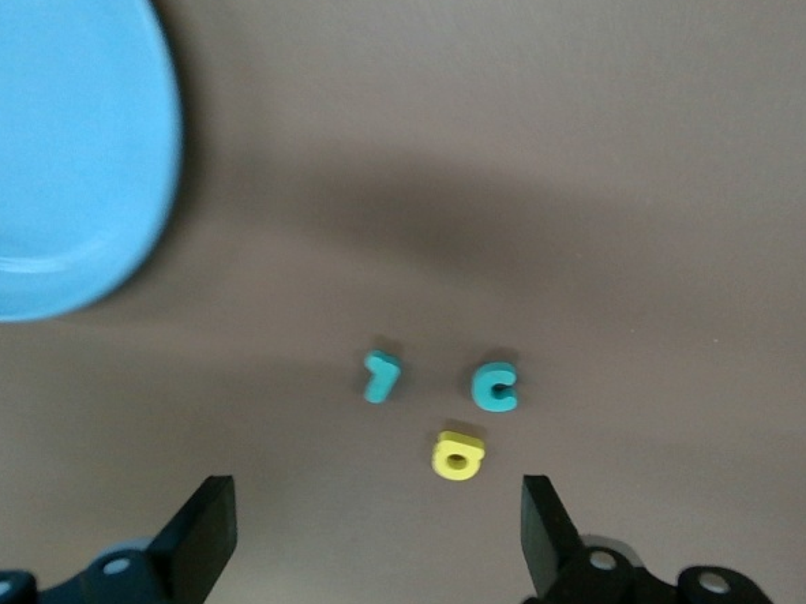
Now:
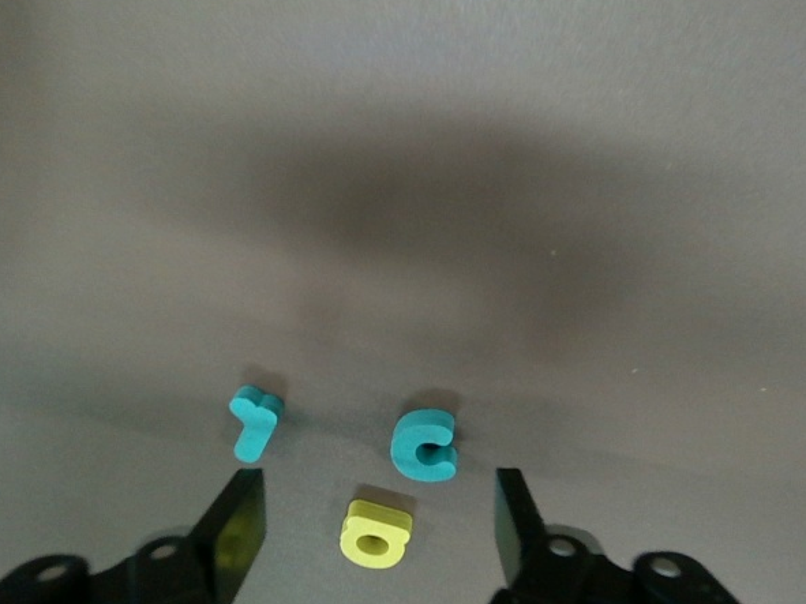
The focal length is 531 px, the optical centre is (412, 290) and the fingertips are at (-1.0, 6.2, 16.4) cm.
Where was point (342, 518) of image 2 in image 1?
[435, 443]
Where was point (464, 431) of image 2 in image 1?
[521, 376]
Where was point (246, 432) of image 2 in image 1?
[376, 381]
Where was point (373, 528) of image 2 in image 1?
[457, 449]
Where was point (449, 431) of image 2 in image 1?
[512, 374]
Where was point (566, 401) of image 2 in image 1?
[586, 353]
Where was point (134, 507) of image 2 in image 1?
[289, 440]
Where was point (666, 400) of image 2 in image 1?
[651, 350]
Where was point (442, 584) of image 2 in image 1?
[505, 490]
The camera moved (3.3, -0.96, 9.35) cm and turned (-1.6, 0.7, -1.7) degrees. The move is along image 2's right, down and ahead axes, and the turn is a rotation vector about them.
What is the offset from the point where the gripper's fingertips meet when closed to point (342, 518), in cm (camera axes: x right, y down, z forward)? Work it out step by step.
In image 1: (435, 443)
Lens distortion: small
Without the rotation = (435, 443) rotated by (1.6, -0.7, 1.7) degrees = (424, 428)
Parallax in y = 428 - 518 = -90 px
Pixels from centre = 428 - 290 = 138 px
Depth = (focal length · move down - pixels from centre · move ahead) / parallax = (531 · (-0.96) - 138 · 9.35) / (-90) = (-509.76 - 1290.3) / (-90) = -1800.06 / (-90) = 20.0 cm
Right of the camera = (x - centre x) · depth / focal length = (342 - 412) · 20.0 / 531 = -2.6 cm
Down from the camera = (y - centre y) · depth / focal length = (518 - 290) · 20.0 / 531 = 8.6 cm
From the fingertips = (right, down, depth) - fingertips = (-2.6, 8.6, 20.0) - (-1.0, 6.2, 16.4) = (-1.6, 2.4, 3.6) cm
Between the fingers? no
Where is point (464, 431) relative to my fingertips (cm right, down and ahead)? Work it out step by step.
In image 1: (521, 376)
Lens distortion: small
Without the rotation = (521, 376) rotated by (1.6, -0.7, 1.7) degrees = (511, 364)
Parallax in y = 364 - 431 = -67 px
Pixels from centre = 364 - 290 = 74 px
Depth = (focal length · move down - pixels from centre · move ahead) / parallax = (531 · (-0.96) - 74 · 9.35) / (-67) = (-509.76 - 691.9) / (-67) = -1201.66 / (-67) = 17.9 cm
Right of the camera = (x - centre x) · depth / focal length = (464 - 412) · 17.9 / 531 = 1.8 cm
Down from the camera = (y - centre y) · depth / focal length = (431 - 290) · 17.9 / 531 = 4.8 cm
From the fingertips = (right, down, depth) - fingertips = (1.8, 4.8, 17.9) - (-1.0, 6.2, 16.4) = (2.8, -1.4, 1.5) cm
Between the fingers? no
